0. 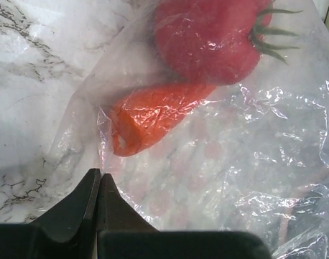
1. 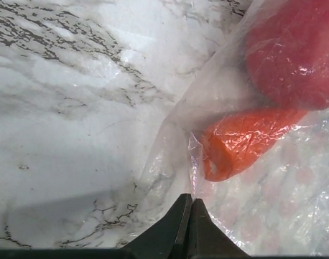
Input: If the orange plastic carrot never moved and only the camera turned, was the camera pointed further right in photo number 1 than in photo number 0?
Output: no
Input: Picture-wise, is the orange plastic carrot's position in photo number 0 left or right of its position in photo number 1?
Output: left
